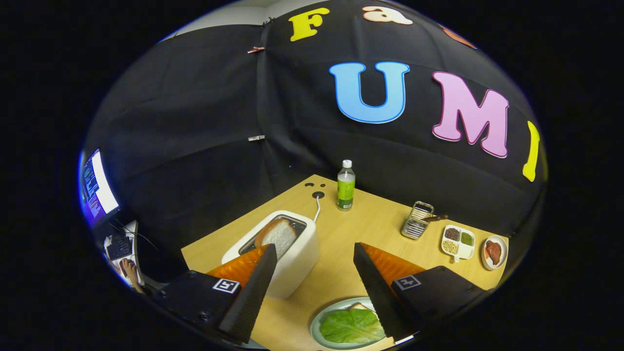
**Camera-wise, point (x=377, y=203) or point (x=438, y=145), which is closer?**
point (x=438, y=145)

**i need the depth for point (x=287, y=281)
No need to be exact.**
about 26 centimetres

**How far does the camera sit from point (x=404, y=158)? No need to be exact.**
about 57 centimetres

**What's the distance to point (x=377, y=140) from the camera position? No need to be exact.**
about 60 centimetres

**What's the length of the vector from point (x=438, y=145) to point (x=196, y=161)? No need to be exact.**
about 109 centimetres

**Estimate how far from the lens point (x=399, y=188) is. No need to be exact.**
about 64 centimetres

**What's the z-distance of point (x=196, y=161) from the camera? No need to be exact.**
about 65 centimetres

